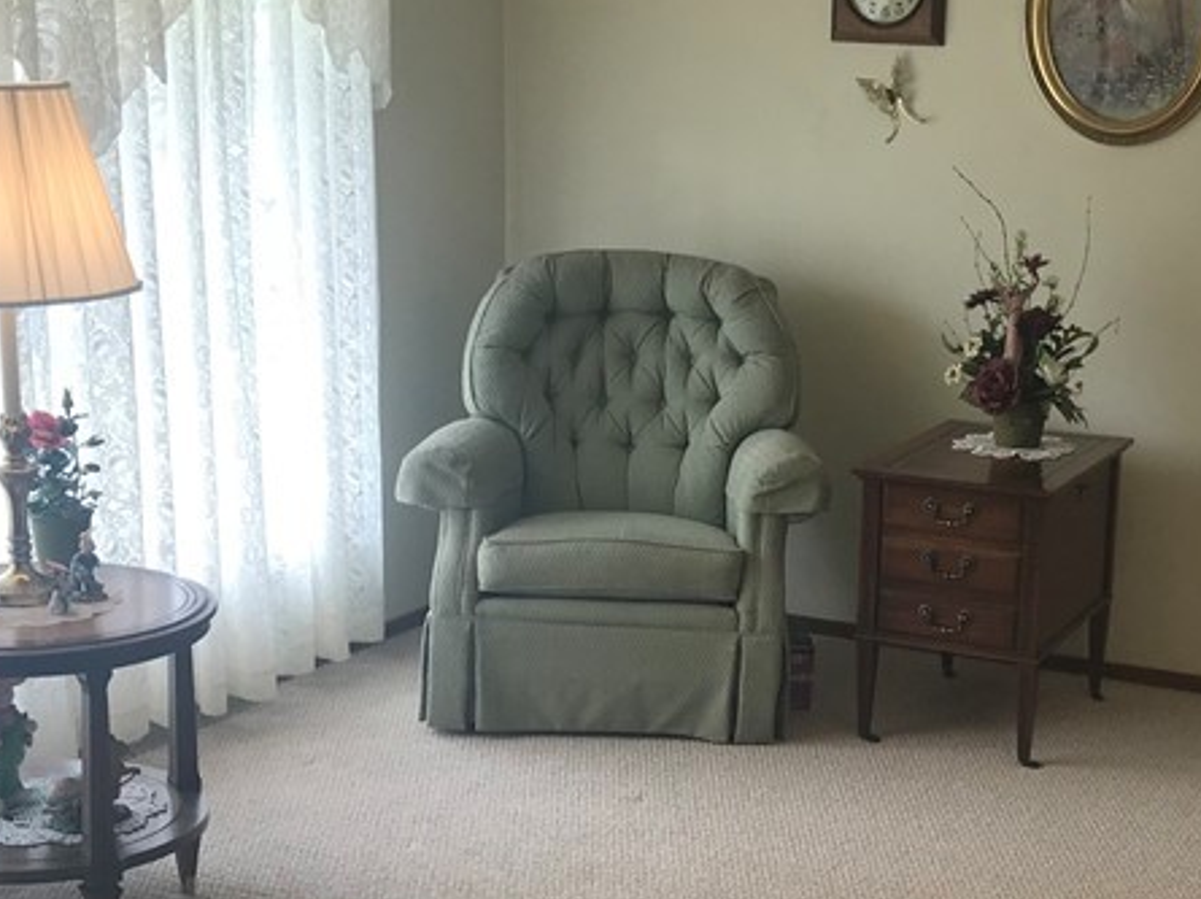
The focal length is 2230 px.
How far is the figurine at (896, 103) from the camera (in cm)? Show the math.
Edges: (860, 73), (894, 142)
Physical span: about 18.5 cm
Apparent span = sqrt((894 - 860)^2 + (142 - 73)^2) = 77 px
Distance from the camera = focal length * physical span / apparent span = 2230 * 18.5 / 77 = 535.8 cm
